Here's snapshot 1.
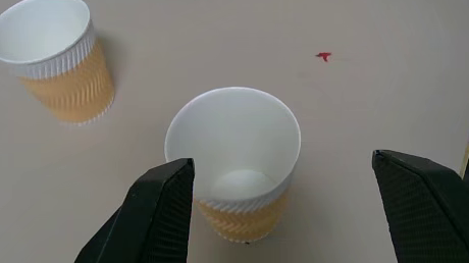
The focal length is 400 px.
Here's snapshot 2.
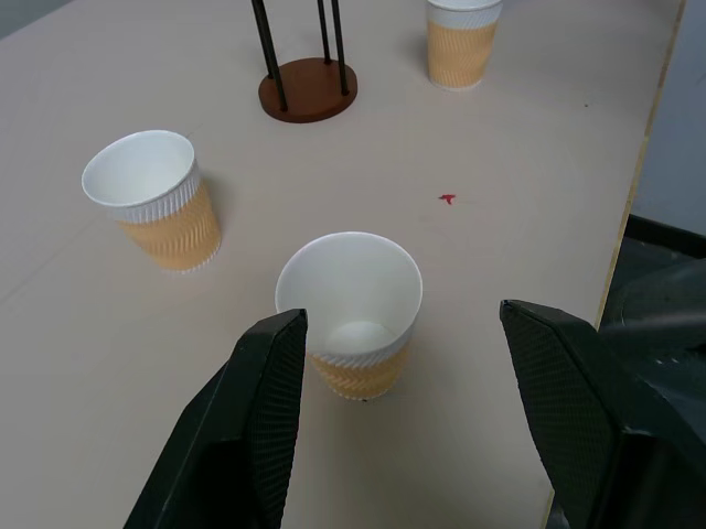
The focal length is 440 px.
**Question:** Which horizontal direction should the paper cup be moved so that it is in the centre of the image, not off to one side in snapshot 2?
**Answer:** right

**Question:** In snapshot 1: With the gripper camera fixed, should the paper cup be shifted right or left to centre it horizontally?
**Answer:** right

